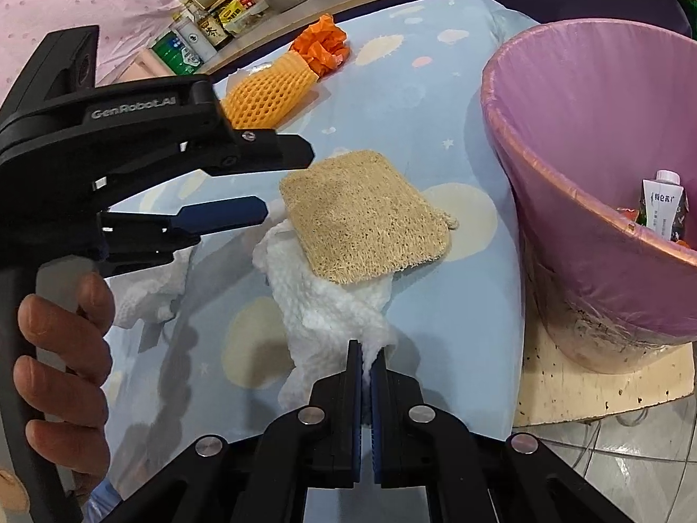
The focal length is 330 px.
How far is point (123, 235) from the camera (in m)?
0.134
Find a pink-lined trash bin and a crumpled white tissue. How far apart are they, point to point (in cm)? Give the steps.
Pink-lined trash bin: at (629, 152), depth ≈ 22.6 cm
Crumpled white tissue: at (327, 306), depth ≈ 13.8 cm
Offset in the image plane ≈ 30.0 cm
Depth offset = 22.6 − 13.8 = 8.8 cm
Total distance = √(offset in the image plane² + depth offset²) = √(30.0² + 8.8²) = 31.3 cm
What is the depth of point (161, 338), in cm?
20.9
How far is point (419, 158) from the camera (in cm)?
19.2
